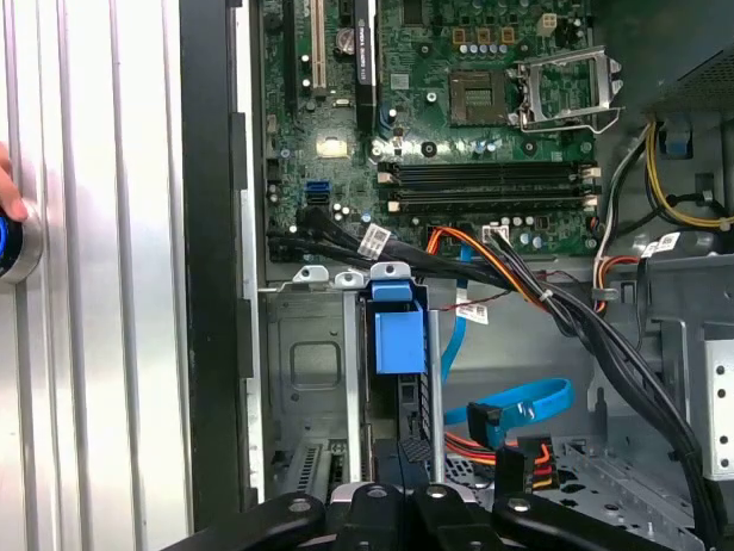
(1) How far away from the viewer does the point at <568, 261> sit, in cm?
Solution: around 36 centimetres
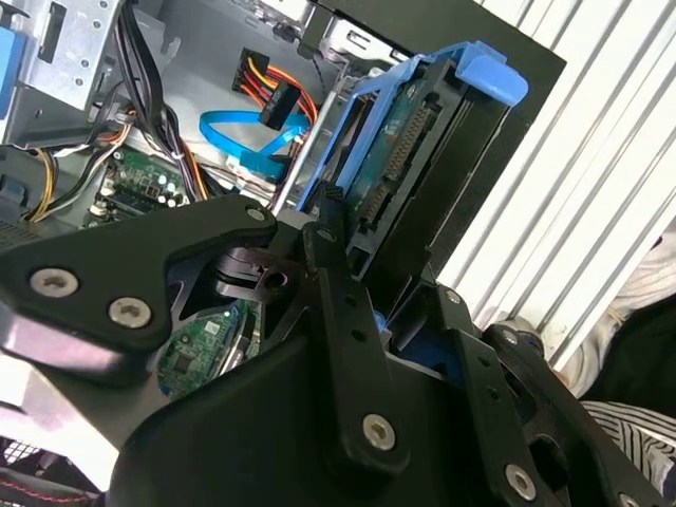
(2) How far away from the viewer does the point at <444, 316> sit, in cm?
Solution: around 11 centimetres
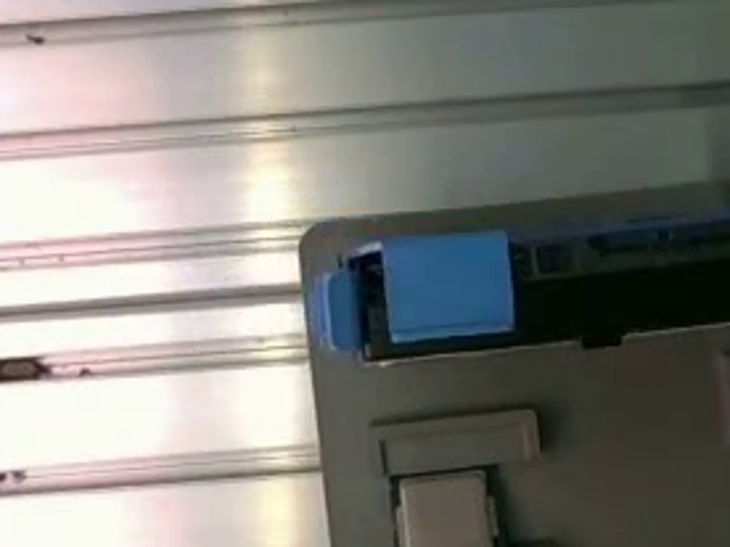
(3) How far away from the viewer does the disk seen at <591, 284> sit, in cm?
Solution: around 22 centimetres
